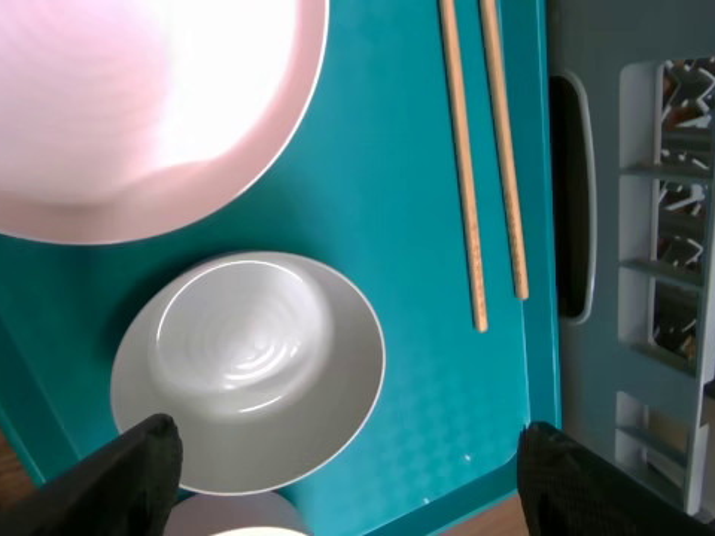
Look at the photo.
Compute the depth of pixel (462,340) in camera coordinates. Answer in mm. 309
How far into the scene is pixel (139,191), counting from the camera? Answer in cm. 21
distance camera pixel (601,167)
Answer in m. 0.26
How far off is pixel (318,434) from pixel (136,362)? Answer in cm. 10
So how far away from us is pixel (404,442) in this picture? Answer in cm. 32
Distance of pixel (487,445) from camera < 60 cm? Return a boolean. true
